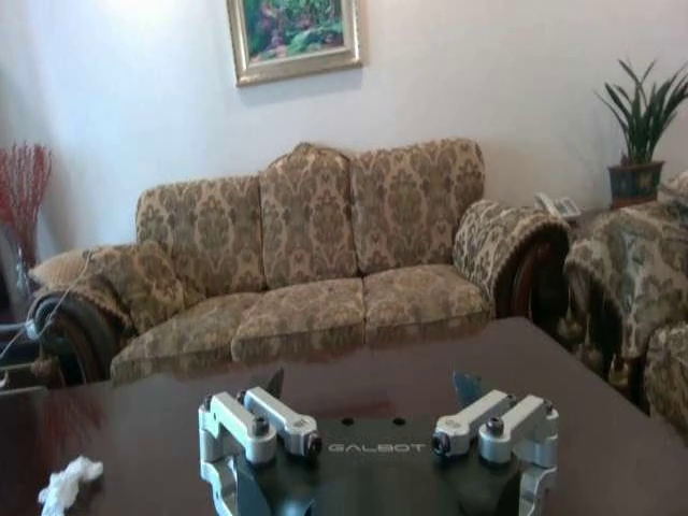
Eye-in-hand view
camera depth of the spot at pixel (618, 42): 2.12 meters.
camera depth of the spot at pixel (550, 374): 0.72 meters.
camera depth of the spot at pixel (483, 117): 2.20 meters.
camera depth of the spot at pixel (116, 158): 2.27 meters.
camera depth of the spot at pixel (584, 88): 2.16 meters.
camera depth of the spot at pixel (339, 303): 1.52 meters.
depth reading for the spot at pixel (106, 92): 2.22 meters.
